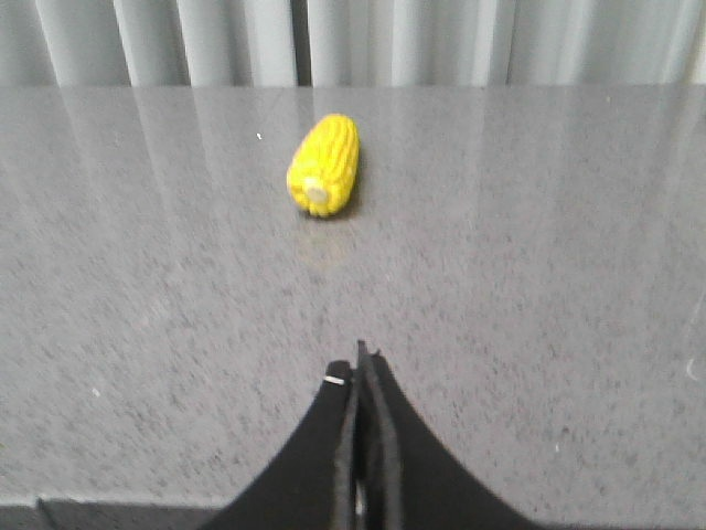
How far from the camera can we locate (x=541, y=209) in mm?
436

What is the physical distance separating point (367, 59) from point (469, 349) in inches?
22.08

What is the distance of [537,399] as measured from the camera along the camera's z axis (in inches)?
10.54

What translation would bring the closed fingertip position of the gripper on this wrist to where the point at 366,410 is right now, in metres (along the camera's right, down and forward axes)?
(0.000, -0.006, -0.026)

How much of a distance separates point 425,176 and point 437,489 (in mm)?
447

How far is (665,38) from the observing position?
0.708m

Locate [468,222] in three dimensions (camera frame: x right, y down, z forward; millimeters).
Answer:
(92, -23, 422)

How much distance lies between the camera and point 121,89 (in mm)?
781

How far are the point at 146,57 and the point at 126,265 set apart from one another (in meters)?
0.497

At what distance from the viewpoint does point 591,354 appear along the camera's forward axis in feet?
0.963

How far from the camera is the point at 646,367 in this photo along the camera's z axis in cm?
28.4

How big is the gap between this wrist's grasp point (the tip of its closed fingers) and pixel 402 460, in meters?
0.042

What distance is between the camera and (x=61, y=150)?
57.5 centimetres

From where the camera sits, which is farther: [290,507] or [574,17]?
[574,17]

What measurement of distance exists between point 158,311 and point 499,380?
0.668ft

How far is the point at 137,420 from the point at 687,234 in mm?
384

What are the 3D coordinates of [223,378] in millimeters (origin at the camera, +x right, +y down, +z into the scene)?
(-66, 66, 285)

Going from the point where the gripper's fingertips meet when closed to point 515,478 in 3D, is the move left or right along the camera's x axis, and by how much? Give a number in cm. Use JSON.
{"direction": "right", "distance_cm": 6.7}

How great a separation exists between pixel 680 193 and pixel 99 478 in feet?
1.518

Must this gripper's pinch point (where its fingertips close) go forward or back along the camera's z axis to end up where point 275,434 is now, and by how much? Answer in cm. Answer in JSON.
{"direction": "forward", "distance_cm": 13.8}

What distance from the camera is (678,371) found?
281 mm

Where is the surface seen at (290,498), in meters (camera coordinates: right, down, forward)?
(-0.007, 0.030, 0.067)

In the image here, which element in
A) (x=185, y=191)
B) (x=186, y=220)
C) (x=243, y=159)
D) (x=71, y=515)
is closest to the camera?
(x=71, y=515)

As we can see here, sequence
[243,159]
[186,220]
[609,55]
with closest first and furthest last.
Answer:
[186,220] < [243,159] < [609,55]

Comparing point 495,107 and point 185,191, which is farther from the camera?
point 495,107

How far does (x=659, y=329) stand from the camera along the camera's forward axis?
1.016 ft

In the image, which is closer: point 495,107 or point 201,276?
point 201,276
